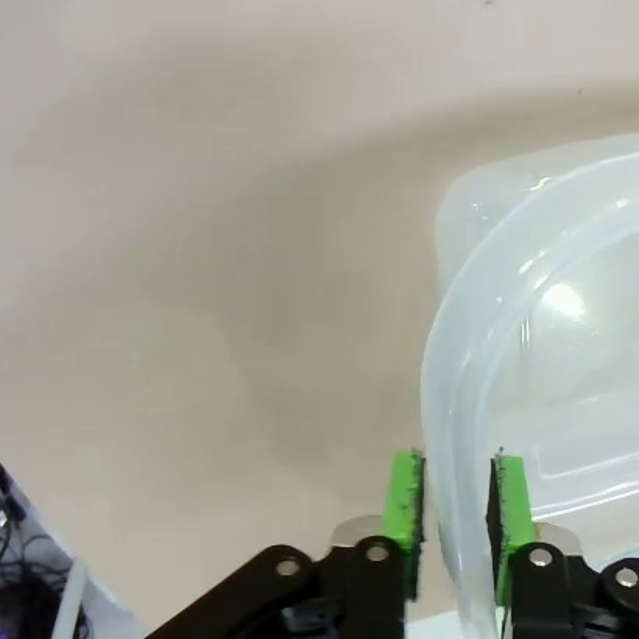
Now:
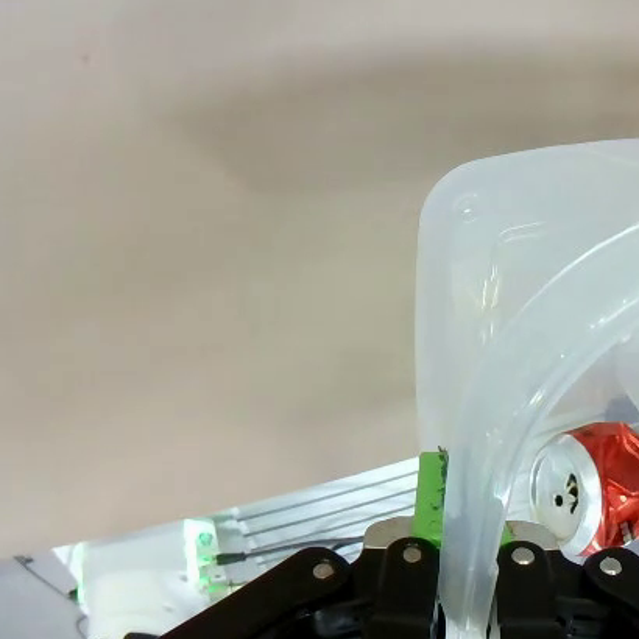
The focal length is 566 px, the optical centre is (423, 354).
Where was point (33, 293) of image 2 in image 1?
[601, 136]
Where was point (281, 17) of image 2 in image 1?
out of view
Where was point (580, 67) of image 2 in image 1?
out of view
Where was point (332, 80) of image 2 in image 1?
out of view
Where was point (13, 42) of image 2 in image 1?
out of view
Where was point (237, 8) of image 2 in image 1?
out of view
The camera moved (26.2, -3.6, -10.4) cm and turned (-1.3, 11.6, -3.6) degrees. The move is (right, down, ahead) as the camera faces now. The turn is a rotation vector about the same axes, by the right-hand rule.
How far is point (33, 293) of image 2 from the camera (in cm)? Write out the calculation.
In image 1: (601, 136)
Lens distortion: too large to triangulate
Depth by eye ≈ 28.1 cm
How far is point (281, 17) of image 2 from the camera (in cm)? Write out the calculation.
In image 1: out of view, so can't triangulate
Depth by eye ≈ 25.1 cm
